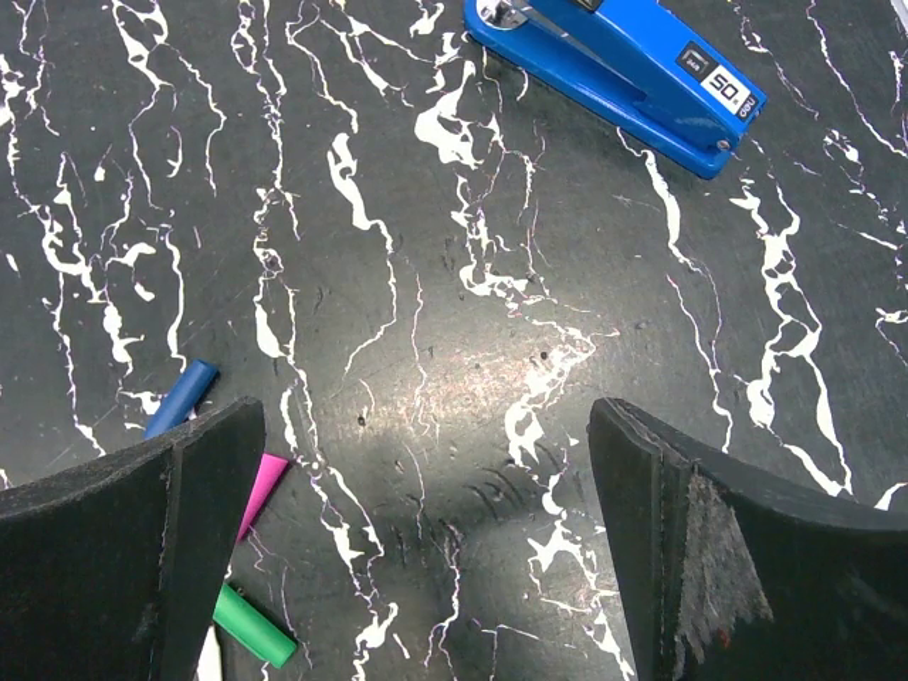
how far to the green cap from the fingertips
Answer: About 0.145 m.
